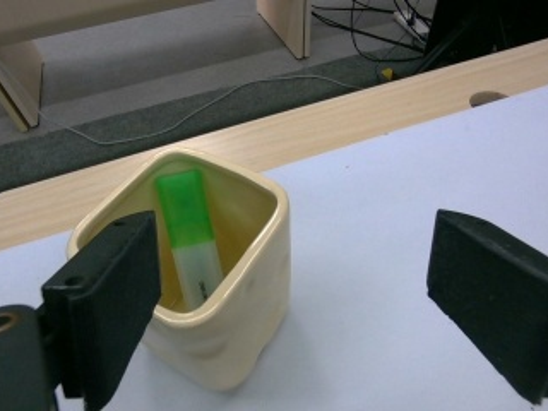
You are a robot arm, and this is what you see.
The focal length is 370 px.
As the crow flies, the cup at (238,329) to the marker at (187,232) is 2 inches.
Depth comparison of the spot at pixel (519,21) and the cup at (238,329): the farther is the spot at pixel (519,21).
Along the camera's viewing axis, the marker at (187,232) is 8 inches out.
